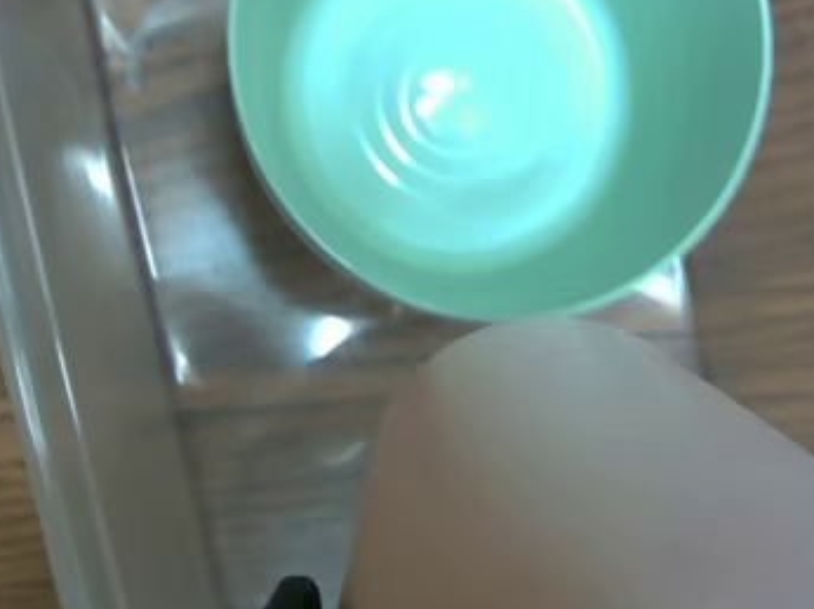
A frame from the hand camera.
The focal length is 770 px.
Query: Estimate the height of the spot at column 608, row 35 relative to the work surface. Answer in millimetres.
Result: roughly 27 millimetres
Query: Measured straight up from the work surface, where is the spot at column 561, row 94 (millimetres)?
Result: roughly 22 millimetres
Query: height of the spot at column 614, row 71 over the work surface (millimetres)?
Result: roughly 27 millimetres
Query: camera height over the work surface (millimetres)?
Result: roughly 227 millimetres
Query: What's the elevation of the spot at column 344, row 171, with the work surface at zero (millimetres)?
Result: roughly 24 millimetres
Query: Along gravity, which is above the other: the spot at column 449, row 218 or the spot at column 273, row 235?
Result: the spot at column 449, row 218
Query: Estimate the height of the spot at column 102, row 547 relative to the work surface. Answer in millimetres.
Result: roughly 0 millimetres
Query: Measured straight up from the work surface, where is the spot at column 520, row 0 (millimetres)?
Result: roughly 22 millimetres
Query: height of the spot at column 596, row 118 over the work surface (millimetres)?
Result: roughly 24 millimetres
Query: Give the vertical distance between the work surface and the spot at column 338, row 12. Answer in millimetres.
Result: roughly 26 millimetres
